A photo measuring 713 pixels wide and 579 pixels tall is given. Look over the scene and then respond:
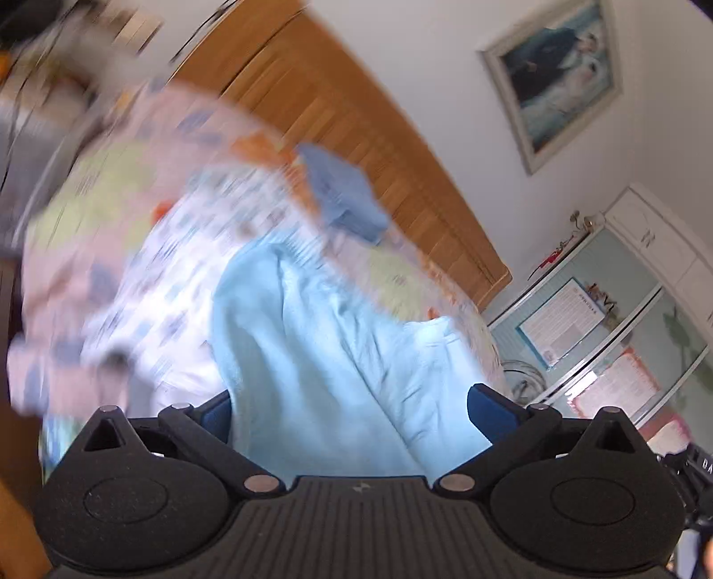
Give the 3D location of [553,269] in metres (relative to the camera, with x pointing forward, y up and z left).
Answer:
(2.236, 0.304, -1.483)

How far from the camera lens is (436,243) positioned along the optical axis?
1.194 m

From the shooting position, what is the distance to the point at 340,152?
0.759 m

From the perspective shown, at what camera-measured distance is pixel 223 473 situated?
0.207 feet

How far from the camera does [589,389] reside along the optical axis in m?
1.899

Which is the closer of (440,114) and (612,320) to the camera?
(440,114)

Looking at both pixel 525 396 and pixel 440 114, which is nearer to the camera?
pixel 440 114

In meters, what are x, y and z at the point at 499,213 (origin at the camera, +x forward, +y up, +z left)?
(1.463, 0.463, -0.672)

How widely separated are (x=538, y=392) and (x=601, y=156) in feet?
5.430

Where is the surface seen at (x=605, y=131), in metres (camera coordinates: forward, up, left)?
(1.283, 0.992, -1.371)

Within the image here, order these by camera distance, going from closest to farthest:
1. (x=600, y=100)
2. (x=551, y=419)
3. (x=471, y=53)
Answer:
(x=551, y=419) → (x=471, y=53) → (x=600, y=100)

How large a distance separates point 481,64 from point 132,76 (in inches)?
39.53

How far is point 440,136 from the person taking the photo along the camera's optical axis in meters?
1.016

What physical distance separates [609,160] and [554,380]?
156.0 centimetres

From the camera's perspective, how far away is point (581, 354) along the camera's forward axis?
6.525 feet

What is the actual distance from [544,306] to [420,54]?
2047 mm

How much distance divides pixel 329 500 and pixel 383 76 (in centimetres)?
99.9

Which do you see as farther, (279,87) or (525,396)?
(525,396)

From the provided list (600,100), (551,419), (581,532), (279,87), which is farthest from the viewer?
(600,100)

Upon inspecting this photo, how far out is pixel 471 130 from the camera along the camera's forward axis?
40.96 inches

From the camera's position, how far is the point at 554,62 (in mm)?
870

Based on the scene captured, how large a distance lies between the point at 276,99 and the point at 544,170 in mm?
1344

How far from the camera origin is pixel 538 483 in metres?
0.054
